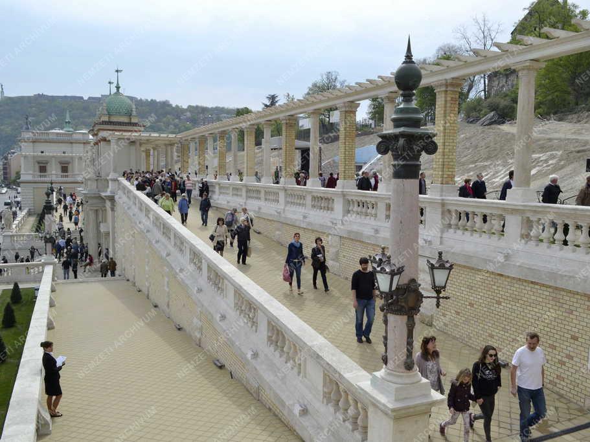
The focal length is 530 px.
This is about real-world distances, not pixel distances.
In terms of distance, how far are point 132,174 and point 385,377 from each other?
30.2 metres

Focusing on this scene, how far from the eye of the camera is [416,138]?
5.16 m

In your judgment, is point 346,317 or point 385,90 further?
point 385,90

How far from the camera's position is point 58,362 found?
943cm

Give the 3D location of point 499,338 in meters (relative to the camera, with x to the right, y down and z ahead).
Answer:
(3.68, 2.11, 9.55)

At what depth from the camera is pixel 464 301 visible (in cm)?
1042

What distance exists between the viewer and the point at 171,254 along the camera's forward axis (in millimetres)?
15358

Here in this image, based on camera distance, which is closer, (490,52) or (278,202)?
(490,52)

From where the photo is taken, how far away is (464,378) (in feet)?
21.8

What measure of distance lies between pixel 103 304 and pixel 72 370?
8842 millimetres

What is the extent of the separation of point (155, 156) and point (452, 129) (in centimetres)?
4952

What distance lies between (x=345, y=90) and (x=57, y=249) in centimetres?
3290

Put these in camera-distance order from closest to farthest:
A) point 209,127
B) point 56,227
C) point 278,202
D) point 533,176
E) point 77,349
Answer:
point 77,349
point 278,202
point 533,176
point 209,127
point 56,227

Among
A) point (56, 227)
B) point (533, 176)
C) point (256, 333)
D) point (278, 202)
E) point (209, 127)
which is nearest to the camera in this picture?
point (256, 333)

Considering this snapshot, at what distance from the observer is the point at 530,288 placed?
8982 millimetres

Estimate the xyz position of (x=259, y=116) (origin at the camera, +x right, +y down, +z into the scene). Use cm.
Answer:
(-155, -453, 2313)

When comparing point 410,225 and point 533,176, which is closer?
point 410,225

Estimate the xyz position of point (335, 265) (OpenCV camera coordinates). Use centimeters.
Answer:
(115, 127, 1516)

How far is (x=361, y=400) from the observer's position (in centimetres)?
587

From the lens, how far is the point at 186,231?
14.3 meters

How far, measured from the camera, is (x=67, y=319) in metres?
18.1

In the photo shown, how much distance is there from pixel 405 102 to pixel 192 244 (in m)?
8.51

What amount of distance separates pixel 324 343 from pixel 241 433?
191cm
